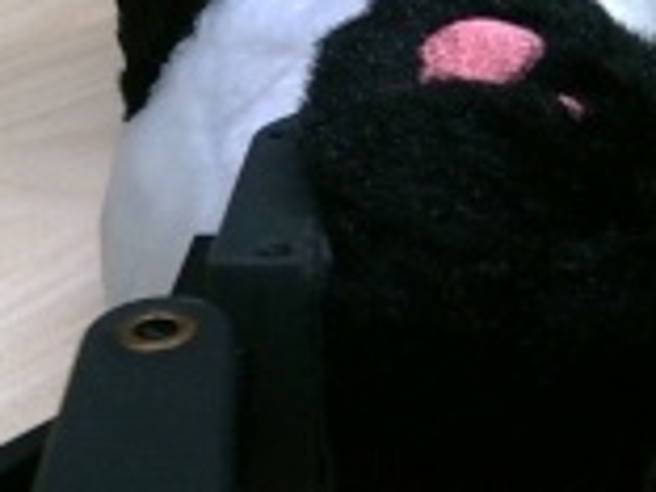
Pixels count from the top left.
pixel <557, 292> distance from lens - 3.0in.
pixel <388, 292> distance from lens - 3.1in.
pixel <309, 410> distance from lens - 3.1in.
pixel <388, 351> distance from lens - 3.1in.
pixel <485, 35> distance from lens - 3.3in.
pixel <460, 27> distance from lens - 3.3in.
